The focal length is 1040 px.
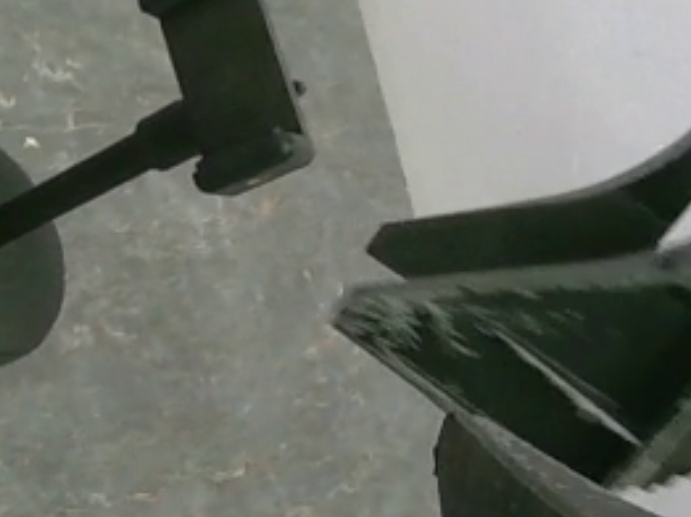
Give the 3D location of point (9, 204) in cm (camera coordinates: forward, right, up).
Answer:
(42.5, -14.2, 2.3)

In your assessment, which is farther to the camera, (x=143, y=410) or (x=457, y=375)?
(x=143, y=410)

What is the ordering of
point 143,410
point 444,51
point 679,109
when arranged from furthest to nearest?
point 444,51
point 679,109
point 143,410

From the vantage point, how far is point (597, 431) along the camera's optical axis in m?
0.267

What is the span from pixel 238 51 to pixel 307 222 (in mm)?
429

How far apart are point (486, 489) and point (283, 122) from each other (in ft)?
0.739

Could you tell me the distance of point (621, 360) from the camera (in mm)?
265

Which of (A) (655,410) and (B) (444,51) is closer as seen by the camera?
(A) (655,410)

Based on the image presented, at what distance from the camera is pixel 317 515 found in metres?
0.639

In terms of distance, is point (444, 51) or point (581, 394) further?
point (444, 51)

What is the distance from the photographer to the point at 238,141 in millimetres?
338

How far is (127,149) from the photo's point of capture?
39.0 cm

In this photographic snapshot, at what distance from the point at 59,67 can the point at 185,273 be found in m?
0.138

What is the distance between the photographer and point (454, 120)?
1020mm

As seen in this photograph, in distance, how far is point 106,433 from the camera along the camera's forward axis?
1.607 feet

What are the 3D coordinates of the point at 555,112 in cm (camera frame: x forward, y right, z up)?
(97.6, 18.2, 12.9)

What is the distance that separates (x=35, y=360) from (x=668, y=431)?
0.300 metres

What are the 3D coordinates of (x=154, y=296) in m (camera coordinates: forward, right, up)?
(0.566, -0.106, -0.021)

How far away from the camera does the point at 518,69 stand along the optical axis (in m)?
1.000

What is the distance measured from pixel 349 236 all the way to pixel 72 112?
31.6cm

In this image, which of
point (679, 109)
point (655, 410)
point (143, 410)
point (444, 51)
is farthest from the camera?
point (444, 51)

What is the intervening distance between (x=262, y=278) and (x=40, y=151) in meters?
0.202

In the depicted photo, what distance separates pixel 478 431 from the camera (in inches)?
5.53
